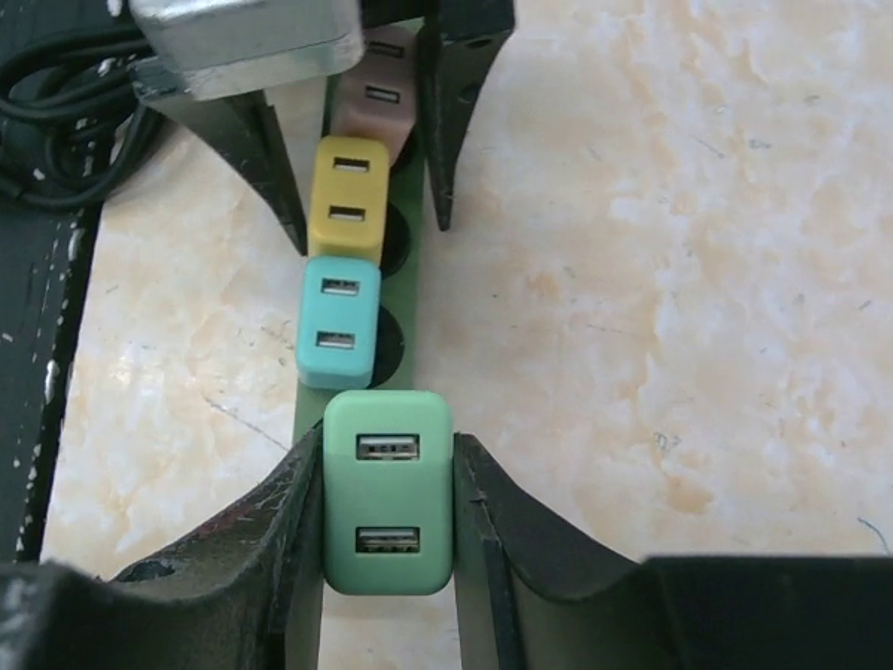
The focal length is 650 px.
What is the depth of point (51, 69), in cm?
30.6
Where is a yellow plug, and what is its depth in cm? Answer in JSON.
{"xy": [350, 170], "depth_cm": 22.2}
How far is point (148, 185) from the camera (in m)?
0.30
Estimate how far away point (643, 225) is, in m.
0.30
